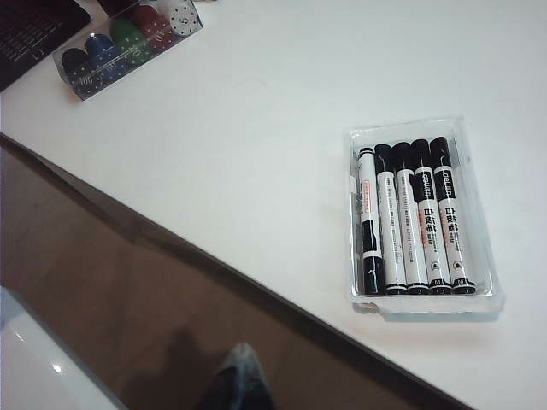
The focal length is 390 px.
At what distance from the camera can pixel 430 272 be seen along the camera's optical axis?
0.956 ft

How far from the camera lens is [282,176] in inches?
15.41

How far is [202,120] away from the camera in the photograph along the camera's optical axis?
467mm

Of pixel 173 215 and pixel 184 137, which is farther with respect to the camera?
pixel 184 137

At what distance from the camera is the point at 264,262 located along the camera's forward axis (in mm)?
347

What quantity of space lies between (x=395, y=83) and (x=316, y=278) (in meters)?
0.234

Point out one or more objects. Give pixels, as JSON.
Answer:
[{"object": "clear packaging box", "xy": [483, 248]}]

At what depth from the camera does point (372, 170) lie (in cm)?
35.1

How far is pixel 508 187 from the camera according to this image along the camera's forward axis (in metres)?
0.327

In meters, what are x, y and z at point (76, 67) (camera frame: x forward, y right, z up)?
(0.518, -0.268, 0.180)

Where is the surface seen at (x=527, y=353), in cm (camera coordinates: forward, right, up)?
(26.2, 16.8, -10.1)

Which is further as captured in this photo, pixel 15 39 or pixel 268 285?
pixel 15 39

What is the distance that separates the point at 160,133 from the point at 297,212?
8.46 inches

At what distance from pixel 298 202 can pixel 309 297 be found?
0.307ft

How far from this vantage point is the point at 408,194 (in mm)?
328

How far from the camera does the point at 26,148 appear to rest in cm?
52.9

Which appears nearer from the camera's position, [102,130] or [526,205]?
[526,205]

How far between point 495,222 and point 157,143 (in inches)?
14.27
